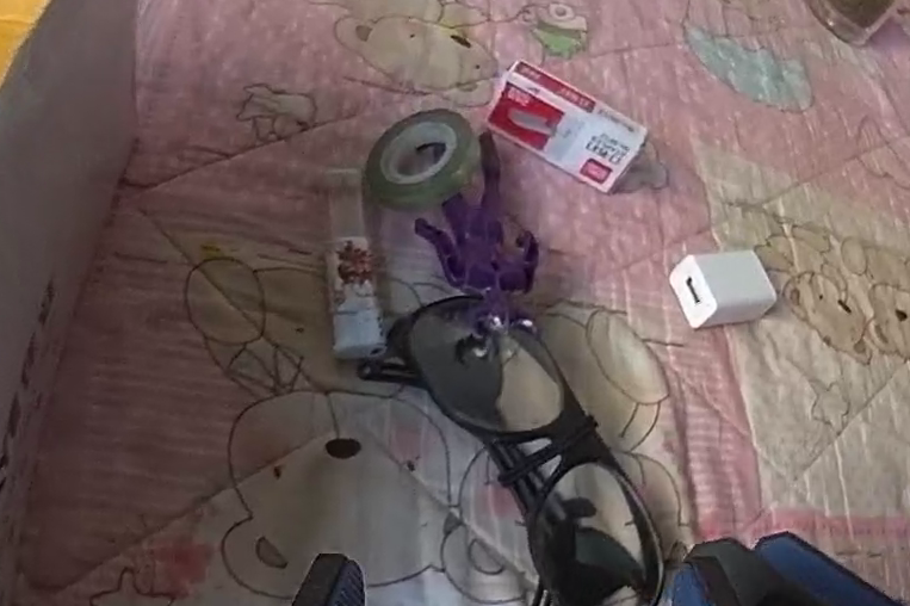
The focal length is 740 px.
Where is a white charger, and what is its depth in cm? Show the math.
Location: (716, 286)
Endpoints: (718, 251), (728, 323)
Size in pixels = sqrt((728 - 718)^2 + (323 - 251)^2) = 73 px
True size: about 3.4 cm
Distance from the camera = focal length * true size / size in pixels = 740 * 3.4 / 73 = 34.5 cm
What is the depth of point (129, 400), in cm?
22.5
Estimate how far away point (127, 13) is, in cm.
19.7
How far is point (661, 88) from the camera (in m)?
0.40
